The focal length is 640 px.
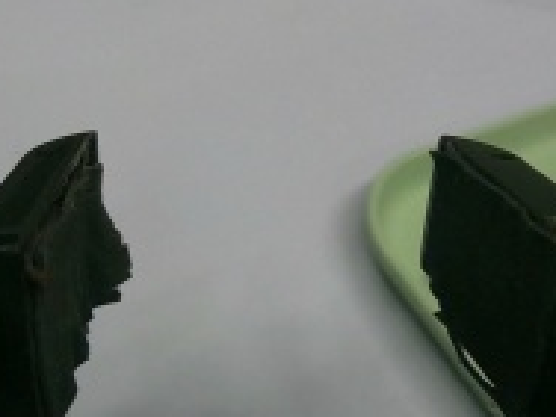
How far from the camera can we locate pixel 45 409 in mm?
78

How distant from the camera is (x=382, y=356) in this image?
19.2 centimetres

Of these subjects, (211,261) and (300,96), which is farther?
(300,96)

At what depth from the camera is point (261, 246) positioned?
0.705 feet

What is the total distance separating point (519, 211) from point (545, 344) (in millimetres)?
16

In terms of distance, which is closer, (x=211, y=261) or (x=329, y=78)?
(x=211, y=261)

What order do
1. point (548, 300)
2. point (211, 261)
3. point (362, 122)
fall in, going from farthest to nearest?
point (362, 122), point (211, 261), point (548, 300)

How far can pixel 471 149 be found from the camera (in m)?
0.103

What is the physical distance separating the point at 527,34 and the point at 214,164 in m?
0.168

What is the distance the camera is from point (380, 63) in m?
0.287

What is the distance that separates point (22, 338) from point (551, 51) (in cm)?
28.4

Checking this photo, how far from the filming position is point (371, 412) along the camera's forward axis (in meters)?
0.180

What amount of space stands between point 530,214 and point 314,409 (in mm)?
111

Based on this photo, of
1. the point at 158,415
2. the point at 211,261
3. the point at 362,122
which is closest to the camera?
the point at 158,415

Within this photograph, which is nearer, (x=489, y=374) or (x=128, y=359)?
(x=489, y=374)

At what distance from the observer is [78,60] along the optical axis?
28.1 centimetres

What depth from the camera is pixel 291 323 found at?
0.196 meters

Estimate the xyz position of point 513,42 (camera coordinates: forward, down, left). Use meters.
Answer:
(0.301, -0.076, -0.106)

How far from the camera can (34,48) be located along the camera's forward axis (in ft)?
0.938

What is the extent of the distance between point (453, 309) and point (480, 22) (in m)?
0.244

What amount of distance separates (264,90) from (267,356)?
0.407 ft

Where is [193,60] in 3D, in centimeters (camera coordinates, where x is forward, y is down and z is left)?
(28.4, -6.7, 3.8)

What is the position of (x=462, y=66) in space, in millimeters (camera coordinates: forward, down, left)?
(288, -63, -80)
